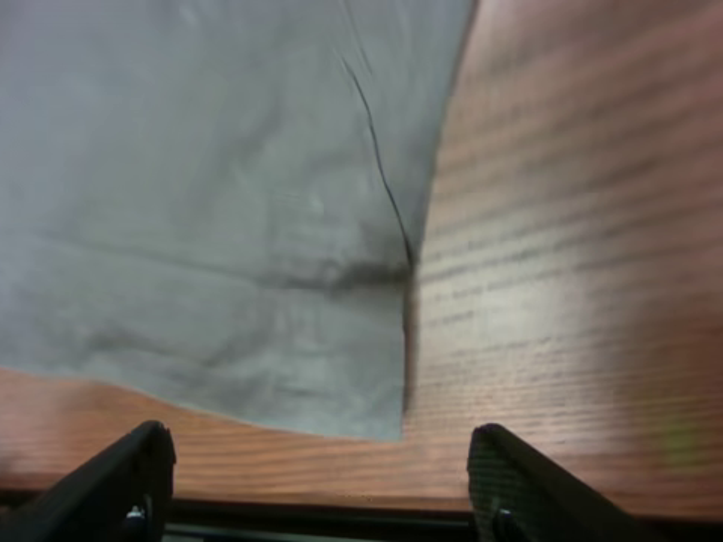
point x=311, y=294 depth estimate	205 mm.
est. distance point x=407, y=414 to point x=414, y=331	49 mm.
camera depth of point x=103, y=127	189 mm.
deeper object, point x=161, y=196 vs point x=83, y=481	Point x=161, y=196.
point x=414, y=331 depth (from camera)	200 mm.
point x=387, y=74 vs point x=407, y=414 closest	Point x=387, y=74.
